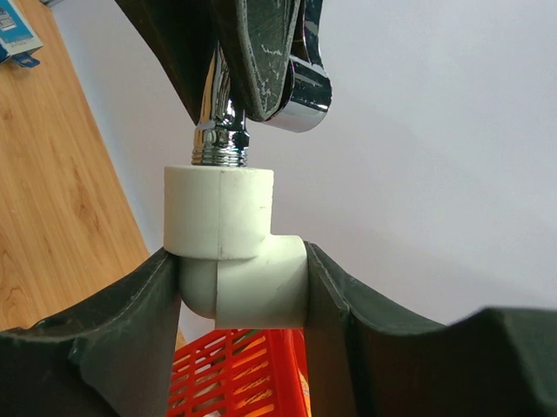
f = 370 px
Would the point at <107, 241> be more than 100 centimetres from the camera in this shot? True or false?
False
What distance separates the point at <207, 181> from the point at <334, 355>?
5.7 centimetres
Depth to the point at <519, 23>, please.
68.4 centimetres
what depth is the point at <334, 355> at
8.4 centimetres
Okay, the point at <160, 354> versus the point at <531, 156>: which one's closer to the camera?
The point at <160, 354>
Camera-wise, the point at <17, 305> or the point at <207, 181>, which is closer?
The point at <207, 181>
